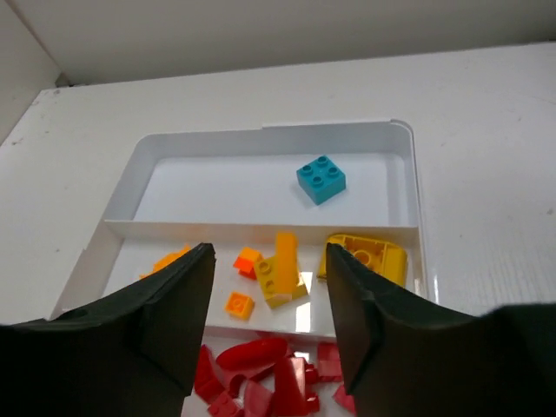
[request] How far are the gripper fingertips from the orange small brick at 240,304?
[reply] 11.6 centimetres
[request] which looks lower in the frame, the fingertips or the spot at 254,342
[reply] the spot at 254,342
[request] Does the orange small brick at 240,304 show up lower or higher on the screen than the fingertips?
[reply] lower
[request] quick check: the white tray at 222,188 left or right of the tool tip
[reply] left
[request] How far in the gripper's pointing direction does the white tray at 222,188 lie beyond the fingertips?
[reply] 14.6 centimetres
